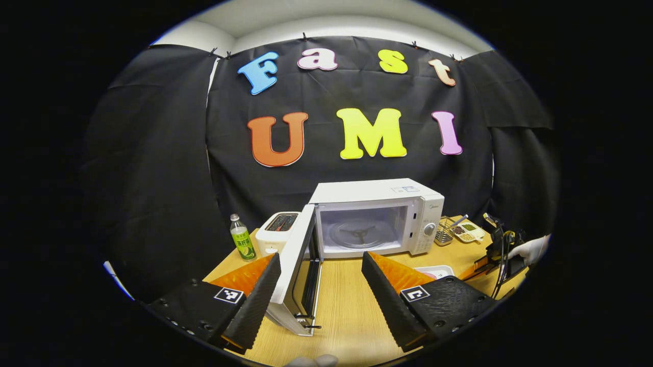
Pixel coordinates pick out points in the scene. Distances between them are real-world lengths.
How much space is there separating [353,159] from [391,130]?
0.265m

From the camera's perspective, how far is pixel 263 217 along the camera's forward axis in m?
0.771

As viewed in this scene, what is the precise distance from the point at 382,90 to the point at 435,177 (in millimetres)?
602

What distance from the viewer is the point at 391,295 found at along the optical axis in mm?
70

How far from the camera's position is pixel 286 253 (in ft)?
0.722

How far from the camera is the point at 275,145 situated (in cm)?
72.6

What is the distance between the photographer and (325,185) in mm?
638

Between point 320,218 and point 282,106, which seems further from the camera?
point 282,106

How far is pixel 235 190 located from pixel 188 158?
313mm

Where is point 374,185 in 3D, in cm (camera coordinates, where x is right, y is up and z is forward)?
(18.1, 0.1, 57.6)

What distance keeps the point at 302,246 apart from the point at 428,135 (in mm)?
860

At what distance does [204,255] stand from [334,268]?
70.0 cm

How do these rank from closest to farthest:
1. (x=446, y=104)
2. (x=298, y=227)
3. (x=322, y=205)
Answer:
(x=298, y=227), (x=322, y=205), (x=446, y=104)

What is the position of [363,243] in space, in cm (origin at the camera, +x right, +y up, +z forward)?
(13.1, -22.6, 51.7)

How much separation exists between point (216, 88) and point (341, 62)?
713 millimetres

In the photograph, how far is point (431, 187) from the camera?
2.473 feet

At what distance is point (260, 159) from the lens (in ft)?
2.363

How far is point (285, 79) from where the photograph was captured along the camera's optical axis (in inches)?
26.35

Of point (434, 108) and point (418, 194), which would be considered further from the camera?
point (434, 108)

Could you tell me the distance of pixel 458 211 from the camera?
2.489 feet

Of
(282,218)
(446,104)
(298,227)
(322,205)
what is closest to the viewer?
(298,227)

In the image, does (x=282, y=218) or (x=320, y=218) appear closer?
(x=320, y=218)

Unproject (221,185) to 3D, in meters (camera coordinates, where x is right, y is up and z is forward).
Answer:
(-0.531, 0.001, 0.711)
